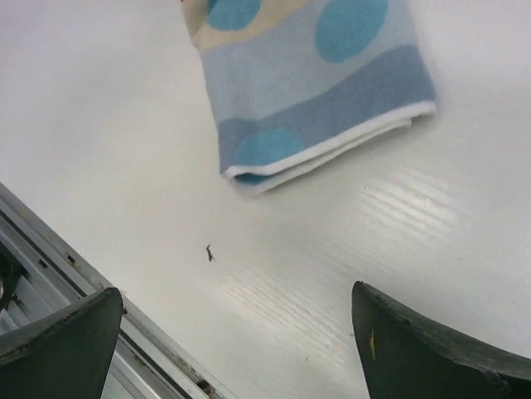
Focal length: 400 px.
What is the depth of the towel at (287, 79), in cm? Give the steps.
True size ≈ 14.5 cm
Endpoints: (209, 98), (418, 49)
Apparent size = sqrt((418 - 209)^2 + (98 - 49)^2) = 215 px
Distance = focal length * true size / apparent size = 400 * 14.5 / 215 = 27.0 cm
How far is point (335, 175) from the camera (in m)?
0.24
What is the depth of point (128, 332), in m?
0.32
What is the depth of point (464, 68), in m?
0.21
